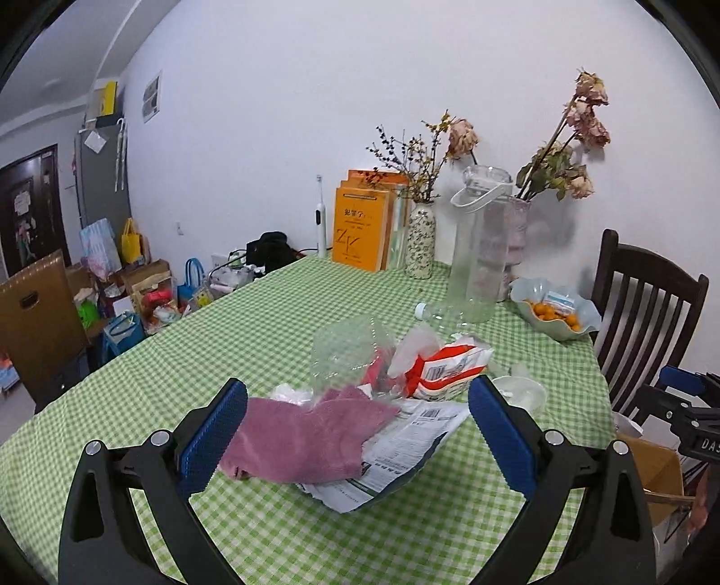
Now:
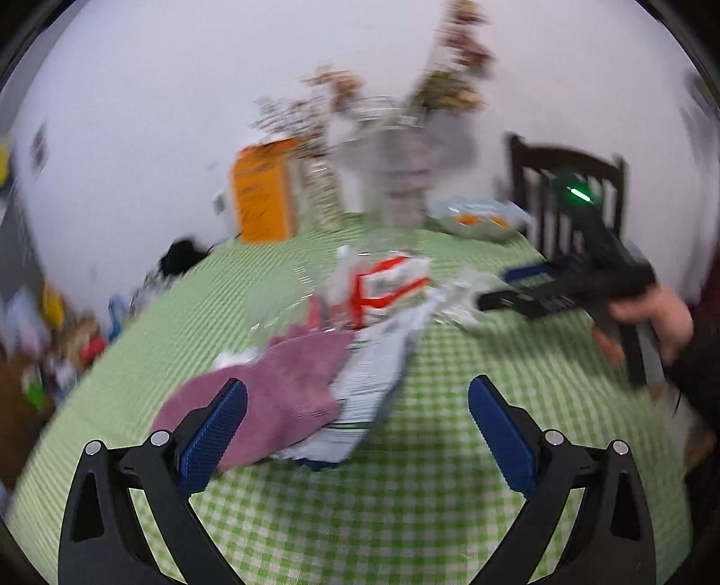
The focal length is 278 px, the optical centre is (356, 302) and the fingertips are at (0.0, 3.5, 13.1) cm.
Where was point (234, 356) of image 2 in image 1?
[292, 391]
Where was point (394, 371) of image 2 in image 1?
[416, 458]
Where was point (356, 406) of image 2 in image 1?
[374, 474]
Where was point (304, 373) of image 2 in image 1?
[346, 430]
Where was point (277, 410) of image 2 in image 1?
[316, 456]
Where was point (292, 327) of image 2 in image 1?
[348, 387]
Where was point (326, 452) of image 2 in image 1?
[338, 501]
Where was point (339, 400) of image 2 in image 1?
[364, 463]
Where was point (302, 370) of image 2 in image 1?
[344, 427]
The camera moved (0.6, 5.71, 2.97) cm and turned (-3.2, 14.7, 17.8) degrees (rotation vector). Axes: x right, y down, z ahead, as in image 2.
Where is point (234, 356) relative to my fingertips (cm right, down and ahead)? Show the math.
Match in image 1: (292, 391)
Lens distortion: small
Corrected for the turn = (292, 391) rotated by (3.2, -14.7, -17.8) degrees = (245, 409)
Disparity in y = 409 - 356 = 53 px
Pixels from centre = 409 - 302 = 107 px
Depth = (focal length * move down - pixels from centre * move ahead) / disparity = (278 * 5.71 - 107 * 2.97) / 53 = (1587.38 - 317.79) / 53 = 1269.59 / 53 = 24.0 cm
Right of the camera: about -11.5 cm
Down from the camera: about 5.1 cm
Offset = (right, down, depth) - fingertips = (-11.5, 5.1, 24.0) - (0.0, 3.5, 13.1) = (-11.5, 1.6, 10.9) cm
Between the fingers? no
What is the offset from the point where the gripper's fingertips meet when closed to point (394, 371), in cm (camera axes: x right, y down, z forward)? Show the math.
Match in image 1: (416, 458)
Lens distortion: too large to triangulate
Depth by eye: about 18.0 cm
Right of the camera = (x - centre x) * depth / focal length = (394 - 356) * 18.0 / 278 = 2.5 cm
Down from the camera = (y - centre y) * depth / focal length = (371 - 302) * 18.0 / 278 = 4.5 cm
Offset = (right, down, depth) - fingertips = (2.5, 4.5, 18.0) - (0.0, 3.5, 13.1) = (2.5, 1.0, 4.9) cm
Between the fingers? no
